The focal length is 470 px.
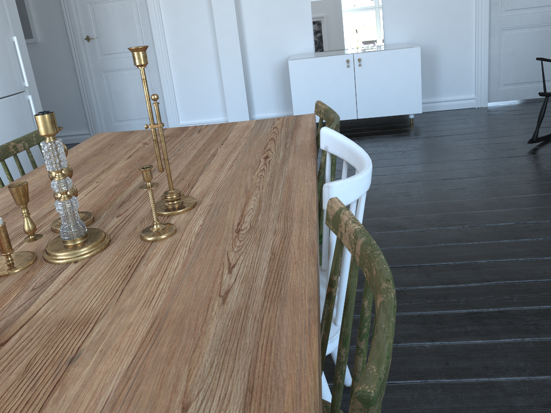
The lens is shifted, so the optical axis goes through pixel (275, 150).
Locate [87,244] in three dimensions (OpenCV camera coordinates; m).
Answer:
(-0.40, 0.20, 1.01)

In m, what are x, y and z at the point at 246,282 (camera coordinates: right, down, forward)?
(-0.05, 0.23, 0.83)

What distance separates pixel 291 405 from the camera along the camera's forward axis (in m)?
0.55

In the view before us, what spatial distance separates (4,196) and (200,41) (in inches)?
147

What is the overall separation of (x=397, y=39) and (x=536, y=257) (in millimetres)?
3144

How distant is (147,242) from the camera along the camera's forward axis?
3.39 ft

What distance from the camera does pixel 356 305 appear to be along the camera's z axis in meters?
1.91

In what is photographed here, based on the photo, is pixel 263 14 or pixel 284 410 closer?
pixel 284 410

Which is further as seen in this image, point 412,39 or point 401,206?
point 412,39

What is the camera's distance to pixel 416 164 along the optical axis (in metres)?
3.45

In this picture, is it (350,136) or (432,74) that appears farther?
(432,74)

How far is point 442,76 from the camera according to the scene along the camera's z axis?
16.0 ft

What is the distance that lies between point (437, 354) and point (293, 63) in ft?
10.5

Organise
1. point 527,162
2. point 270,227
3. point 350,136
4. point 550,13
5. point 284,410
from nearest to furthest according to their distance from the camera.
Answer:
point 284,410, point 270,227, point 527,162, point 350,136, point 550,13

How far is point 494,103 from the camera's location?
5009 mm

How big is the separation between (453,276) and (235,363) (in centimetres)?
164

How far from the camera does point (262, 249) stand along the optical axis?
0.94m

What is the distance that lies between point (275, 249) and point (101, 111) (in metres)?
4.85

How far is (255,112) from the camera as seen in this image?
5135 mm

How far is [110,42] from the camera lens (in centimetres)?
509

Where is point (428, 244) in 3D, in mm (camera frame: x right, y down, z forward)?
(746, 463, 2308)

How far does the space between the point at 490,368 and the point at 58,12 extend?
5060 millimetres

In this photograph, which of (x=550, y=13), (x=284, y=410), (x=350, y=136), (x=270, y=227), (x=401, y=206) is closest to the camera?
(x=284, y=410)
